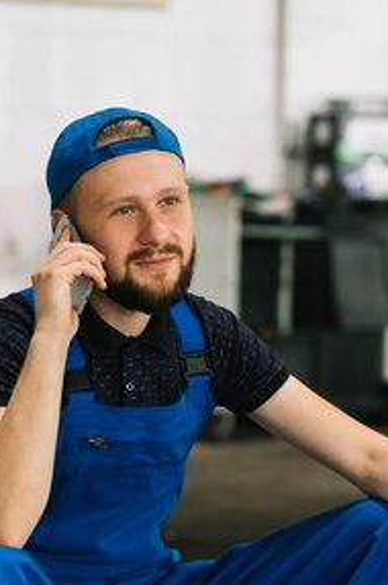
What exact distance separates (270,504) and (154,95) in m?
3.46

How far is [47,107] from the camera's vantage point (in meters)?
9.45

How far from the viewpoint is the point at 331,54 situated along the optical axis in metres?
10.7

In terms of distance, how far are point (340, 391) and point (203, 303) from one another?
726 cm

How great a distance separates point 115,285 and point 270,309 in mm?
7360

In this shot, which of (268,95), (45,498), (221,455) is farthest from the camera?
(268,95)

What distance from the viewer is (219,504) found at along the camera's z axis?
6908 mm

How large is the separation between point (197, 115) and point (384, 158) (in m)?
1.10

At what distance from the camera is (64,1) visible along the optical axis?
9.51 metres

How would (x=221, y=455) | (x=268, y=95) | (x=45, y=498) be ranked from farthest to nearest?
(x=268, y=95), (x=221, y=455), (x=45, y=498)

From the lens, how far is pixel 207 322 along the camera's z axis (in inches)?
105

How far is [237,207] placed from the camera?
938 cm

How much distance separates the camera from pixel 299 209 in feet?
31.8

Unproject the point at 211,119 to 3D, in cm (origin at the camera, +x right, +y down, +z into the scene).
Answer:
(9, -88, 1020)

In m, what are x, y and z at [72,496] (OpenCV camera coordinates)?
(-0.15, 0.26, 2.51)

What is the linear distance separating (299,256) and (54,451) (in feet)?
24.4

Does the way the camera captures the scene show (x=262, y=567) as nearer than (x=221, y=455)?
Yes

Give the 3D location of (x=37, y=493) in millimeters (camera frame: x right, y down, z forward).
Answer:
(-187, 240, 2348)

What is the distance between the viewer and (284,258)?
32.1 feet

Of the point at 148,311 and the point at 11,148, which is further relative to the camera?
the point at 11,148

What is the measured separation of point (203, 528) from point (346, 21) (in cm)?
509

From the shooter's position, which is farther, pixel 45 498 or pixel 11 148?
pixel 11 148

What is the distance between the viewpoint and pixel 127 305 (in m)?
2.53
